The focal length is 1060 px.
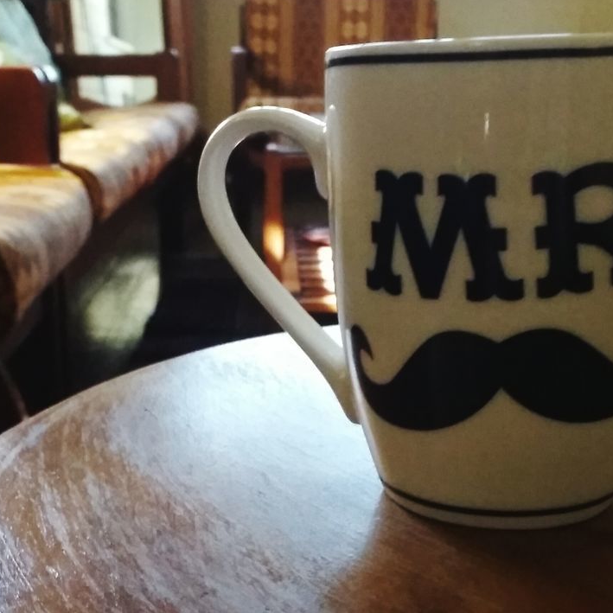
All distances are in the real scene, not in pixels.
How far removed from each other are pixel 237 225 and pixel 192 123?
278cm

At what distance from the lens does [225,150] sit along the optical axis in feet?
1.15

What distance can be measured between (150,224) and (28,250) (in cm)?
159

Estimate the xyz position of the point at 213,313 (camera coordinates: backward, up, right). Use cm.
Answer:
(-237, -2, -21)

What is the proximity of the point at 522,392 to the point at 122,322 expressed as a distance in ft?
6.05

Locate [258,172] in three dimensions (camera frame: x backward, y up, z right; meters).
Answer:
(-3.15, 0.39, -0.14)

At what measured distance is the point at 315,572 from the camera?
11.3 inches

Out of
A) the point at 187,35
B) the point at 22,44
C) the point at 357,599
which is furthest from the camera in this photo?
the point at 187,35

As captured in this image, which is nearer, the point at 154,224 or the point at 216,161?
the point at 216,161

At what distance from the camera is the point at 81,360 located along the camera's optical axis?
1.67 meters

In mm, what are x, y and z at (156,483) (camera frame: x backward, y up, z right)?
(-350, -59, -50)

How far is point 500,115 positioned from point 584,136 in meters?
0.02

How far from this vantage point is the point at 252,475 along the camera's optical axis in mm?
359

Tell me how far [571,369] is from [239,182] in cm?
283

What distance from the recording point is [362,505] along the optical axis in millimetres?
336

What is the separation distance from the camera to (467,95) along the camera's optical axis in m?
0.28

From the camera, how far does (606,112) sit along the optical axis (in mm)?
286

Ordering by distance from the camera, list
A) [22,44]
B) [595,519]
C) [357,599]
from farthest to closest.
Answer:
1. [22,44]
2. [595,519]
3. [357,599]

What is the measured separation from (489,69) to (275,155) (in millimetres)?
2366

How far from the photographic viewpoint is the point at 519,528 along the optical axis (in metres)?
0.32

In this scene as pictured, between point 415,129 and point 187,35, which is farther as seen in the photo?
point 187,35

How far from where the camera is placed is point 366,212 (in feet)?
1.00
